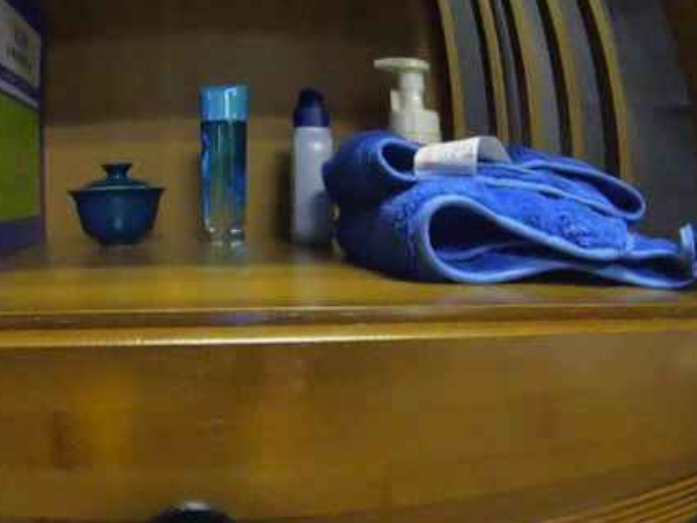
The picture puts the small dark lidded cup at pixel [114, 204] at a depth of 13.8 inches.
Comparing the pump bottle at pixel [407, 96] with the spot at [308, 437], the nearer to the camera is the spot at [308, 437].
Going straight from the small dark lidded cup at pixel [114, 204] to the spot at [277, 409] covers 10.8 inches.
In this photo, of the spot at [583, 463] and the spot at [557, 77], the more distant one is the spot at [557, 77].
In terms of distance to the camera, between the spot at [303, 28] and the spot at [432, 466] the larger belongs to the spot at [303, 28].
